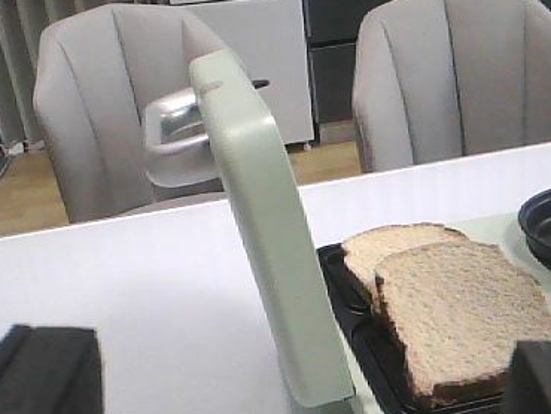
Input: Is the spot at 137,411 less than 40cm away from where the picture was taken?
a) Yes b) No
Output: b)
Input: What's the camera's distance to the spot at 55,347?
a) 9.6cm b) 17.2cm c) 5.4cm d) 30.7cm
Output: a)
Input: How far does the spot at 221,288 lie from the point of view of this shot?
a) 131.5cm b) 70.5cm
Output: b)
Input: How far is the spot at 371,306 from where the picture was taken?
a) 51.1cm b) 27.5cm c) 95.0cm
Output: a)
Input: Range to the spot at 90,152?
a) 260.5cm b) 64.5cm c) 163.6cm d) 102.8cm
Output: c)
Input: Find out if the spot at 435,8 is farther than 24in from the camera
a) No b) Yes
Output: b)
